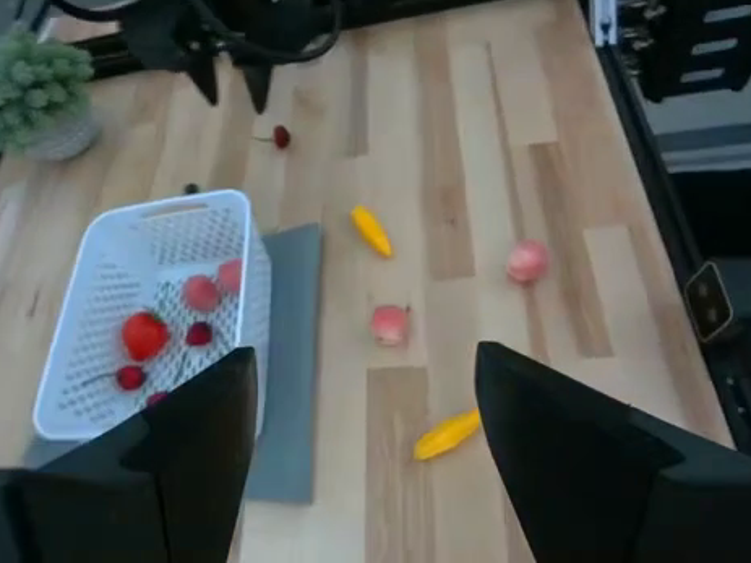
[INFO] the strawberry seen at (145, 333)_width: 1.4 inches
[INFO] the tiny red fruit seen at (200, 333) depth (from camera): 17.2 inches
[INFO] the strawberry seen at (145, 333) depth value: 17.3 inches
